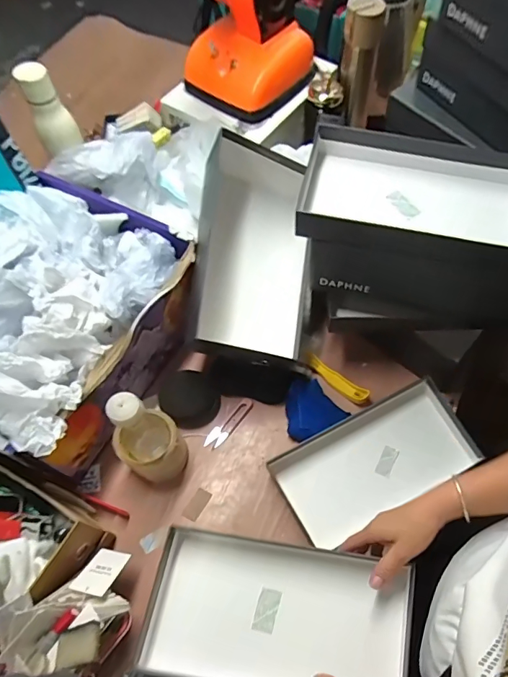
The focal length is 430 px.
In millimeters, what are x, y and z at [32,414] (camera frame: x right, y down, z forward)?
(-257, 105, 541)

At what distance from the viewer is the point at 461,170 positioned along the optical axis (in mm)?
642

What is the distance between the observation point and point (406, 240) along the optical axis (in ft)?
1.82

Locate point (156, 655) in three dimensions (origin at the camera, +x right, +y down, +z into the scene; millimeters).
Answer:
(-111, 356, 418)

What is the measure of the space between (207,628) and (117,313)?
1.358 ft

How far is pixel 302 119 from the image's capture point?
0.97m

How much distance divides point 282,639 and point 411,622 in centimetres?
15.4

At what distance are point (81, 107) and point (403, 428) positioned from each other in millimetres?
1112

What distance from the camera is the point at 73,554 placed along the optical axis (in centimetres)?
53.7

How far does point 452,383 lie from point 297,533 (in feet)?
2.21

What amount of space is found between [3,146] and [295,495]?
0.65m

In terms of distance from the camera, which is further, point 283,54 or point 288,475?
point 283,54

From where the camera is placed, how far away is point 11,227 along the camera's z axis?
71.6 centimetres

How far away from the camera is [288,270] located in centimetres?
86.7

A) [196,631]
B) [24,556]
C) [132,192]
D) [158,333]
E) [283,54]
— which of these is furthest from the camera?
[283,54]

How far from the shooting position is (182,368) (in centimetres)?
71.9

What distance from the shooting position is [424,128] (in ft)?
2.75

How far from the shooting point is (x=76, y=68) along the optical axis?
4.240 ft

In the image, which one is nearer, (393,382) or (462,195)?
(462,195)

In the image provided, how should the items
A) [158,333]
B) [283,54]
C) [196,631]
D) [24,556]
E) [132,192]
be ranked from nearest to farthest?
[196,631] → [24,556] → [158,333] → [132,192] → [283,54]

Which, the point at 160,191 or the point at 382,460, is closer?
the point at 382,460

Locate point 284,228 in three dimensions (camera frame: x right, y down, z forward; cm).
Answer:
(6.4, -16.6, 82.4)
